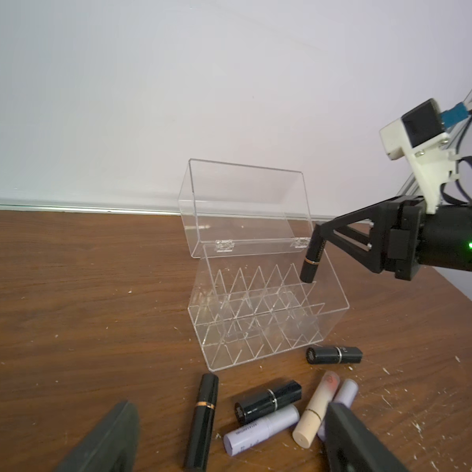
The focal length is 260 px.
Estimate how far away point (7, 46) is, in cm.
31.5
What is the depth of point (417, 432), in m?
0.312
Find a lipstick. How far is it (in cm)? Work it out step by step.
Location: (262, 404)
Edge pixels: (235, 415), (301, 388)
Size in the image = √((301 − 235)² + (415 − 388)²) = 71 px
Actual size ≈ 7.8 cm
Distance from the camera = focal length × actual size / size in the image = 260 × 7.8 / 71 = 28.6 cm
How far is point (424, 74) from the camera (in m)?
0.531
